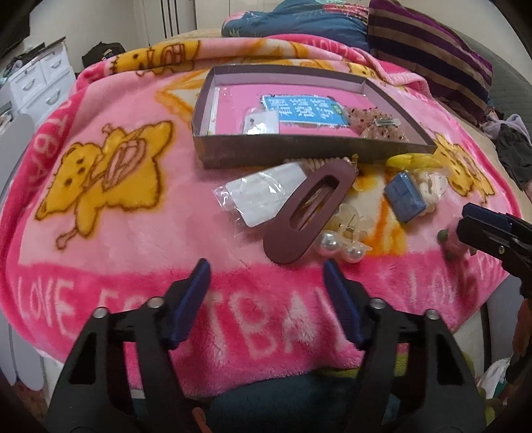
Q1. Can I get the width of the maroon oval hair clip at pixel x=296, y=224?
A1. About 3.3 cm across.

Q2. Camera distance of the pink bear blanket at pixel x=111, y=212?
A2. The pink bear blanket at pixel x=111, y=212 sits about 15.3 cm away.

